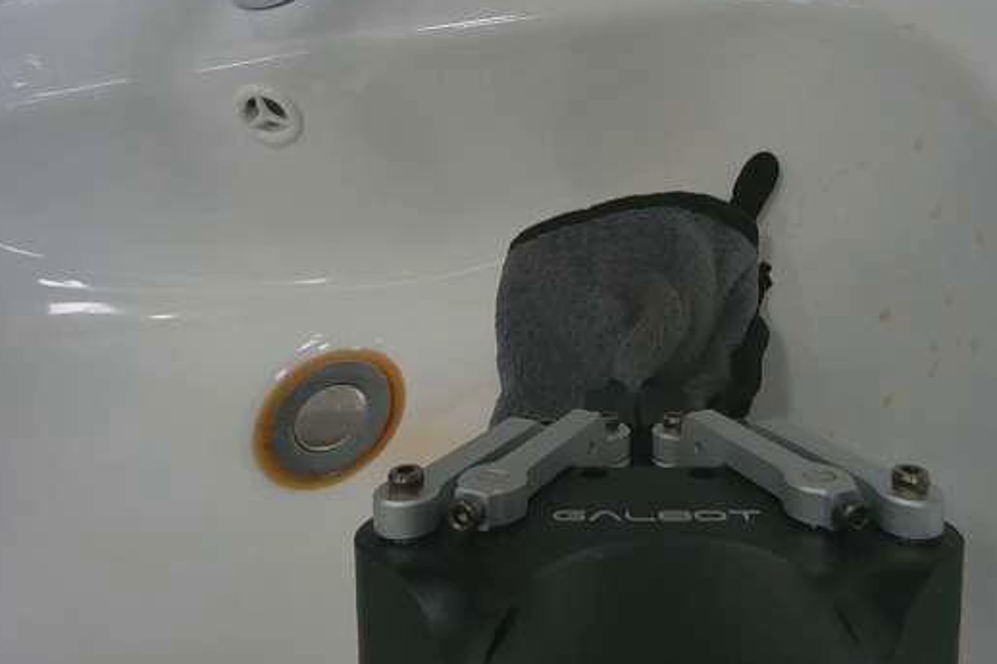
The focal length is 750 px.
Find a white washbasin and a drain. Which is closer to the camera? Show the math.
White washbasin: at (969, 58), depth ≈ 21.9 cm
Drain: at (330, 414), depth ≈ 33.5 cm
Comparison: 21.9 < 33.5
Closer to the camera: white washbasin
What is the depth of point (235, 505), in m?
0.317
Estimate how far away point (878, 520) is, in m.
0.120
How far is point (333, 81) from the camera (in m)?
0.303
